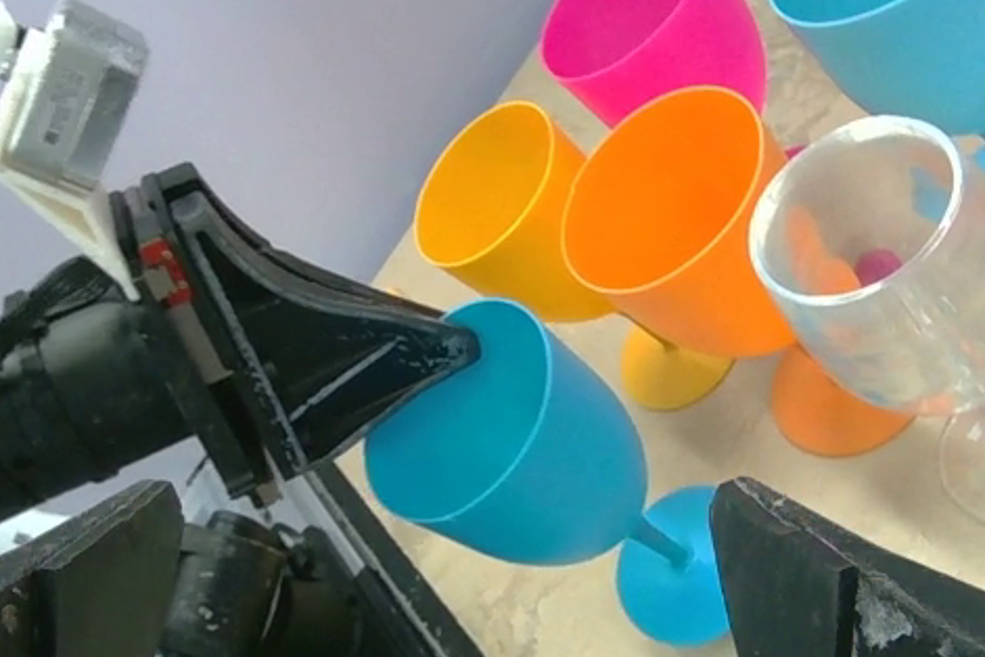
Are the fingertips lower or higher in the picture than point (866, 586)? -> Higher.
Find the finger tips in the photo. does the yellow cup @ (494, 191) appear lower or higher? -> Higher.
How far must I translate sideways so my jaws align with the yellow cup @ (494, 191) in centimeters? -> 2.1 centimetres right.
